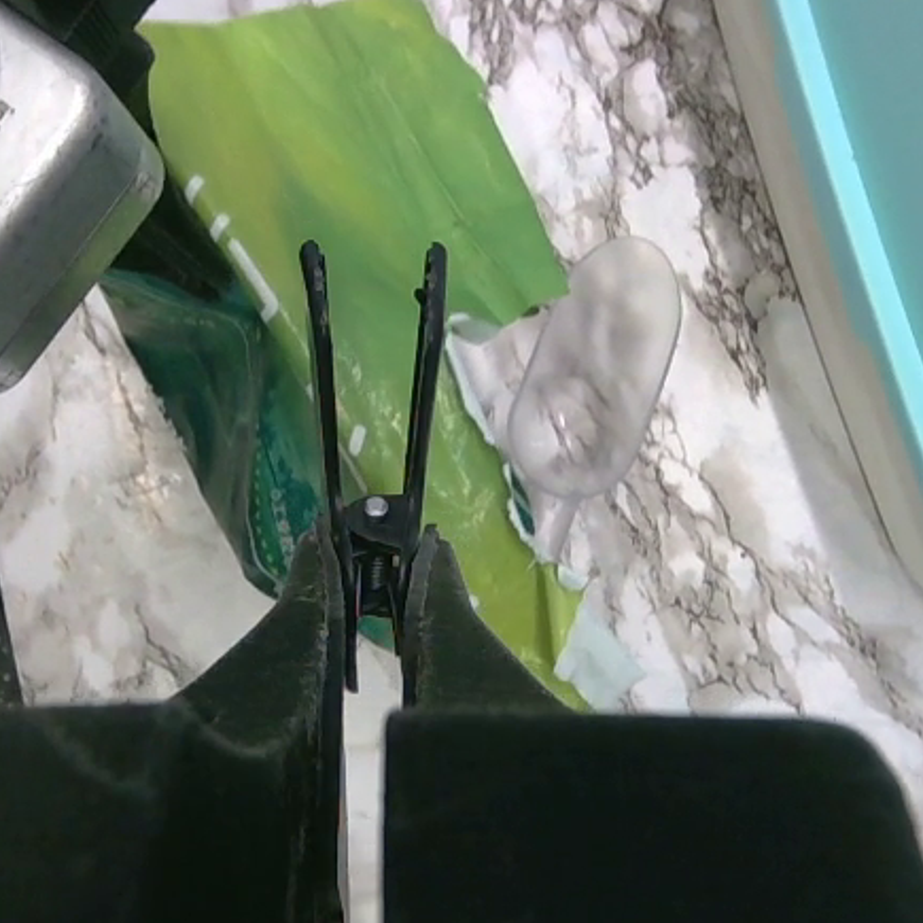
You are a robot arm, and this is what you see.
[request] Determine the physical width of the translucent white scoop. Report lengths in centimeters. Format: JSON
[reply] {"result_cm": 6.4}
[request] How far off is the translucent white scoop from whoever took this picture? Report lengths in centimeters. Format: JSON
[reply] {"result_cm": 41.0}
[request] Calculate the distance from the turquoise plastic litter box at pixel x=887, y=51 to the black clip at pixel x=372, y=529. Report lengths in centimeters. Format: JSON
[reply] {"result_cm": 29.1}
